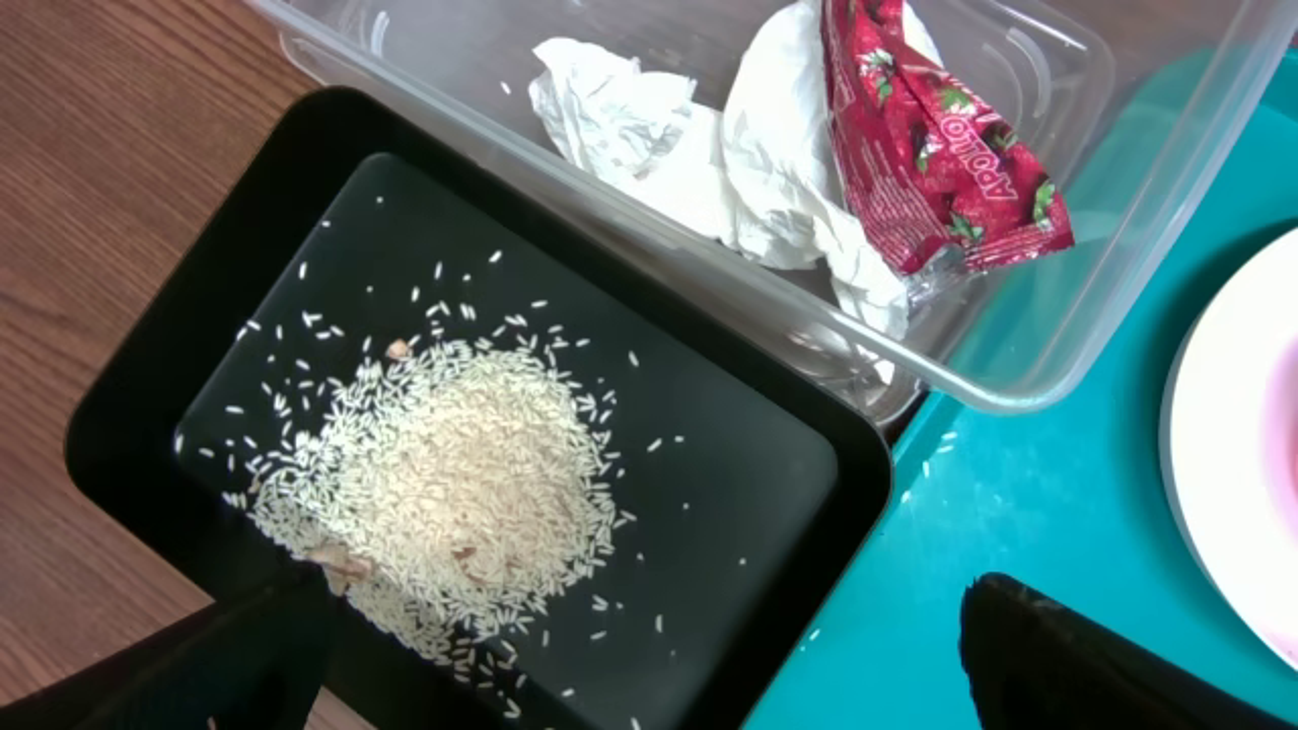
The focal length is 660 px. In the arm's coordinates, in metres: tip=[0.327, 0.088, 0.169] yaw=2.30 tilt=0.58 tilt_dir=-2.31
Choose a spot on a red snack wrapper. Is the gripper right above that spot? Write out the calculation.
Red snack wrapper: at (948, 185)
Where the gripper would land: (677, 503)
Offset right in the picture ≈ 0.088 m
Offset up in the picture ≈ 0.106 m
Picture right, in the arm's axes = (cos(yaw), sin(yaw)) = (cos(2.30), sin(2.30)) = (-0.666, 0.746)
Picture up, in the arm's axes = (-sin(yaw), cos(yaw)) = (-0.746, -0.666)
Move = offset right * picture right + offset up * picture up = 0.088 * (-0.666, 0.746) + 0.106 * (-0.746, -0.666) = (-0.138, -0.005) m
Target = tip + move = (0.327, 0.088) + (-0.138, -0.005) = (0.189, 0.083) m
Distance to move = sqrt((-0.138)^2 + (-0.005)^2) = 0.138 m
Lined up (within 0.02 m)? 0.138 >= 0.02, so no
